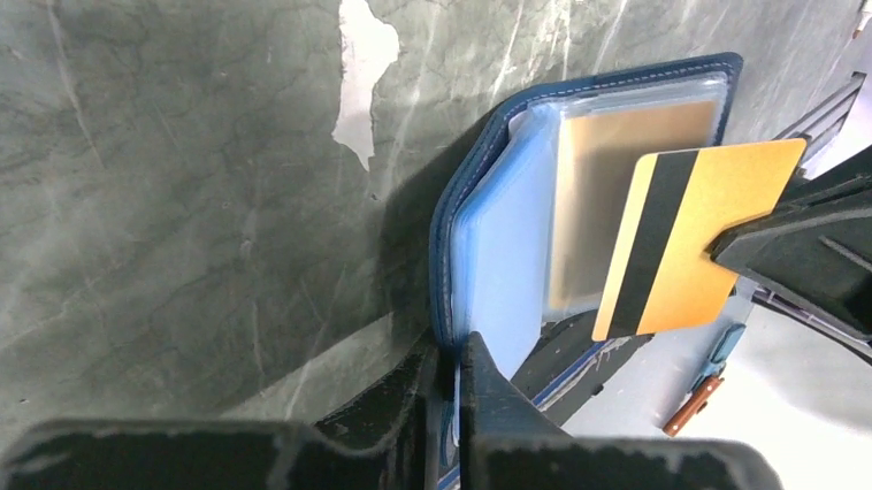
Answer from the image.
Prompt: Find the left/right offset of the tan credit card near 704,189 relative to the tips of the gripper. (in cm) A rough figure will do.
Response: right: 8 centimetres

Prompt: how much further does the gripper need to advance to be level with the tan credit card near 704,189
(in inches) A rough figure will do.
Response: 2 inches

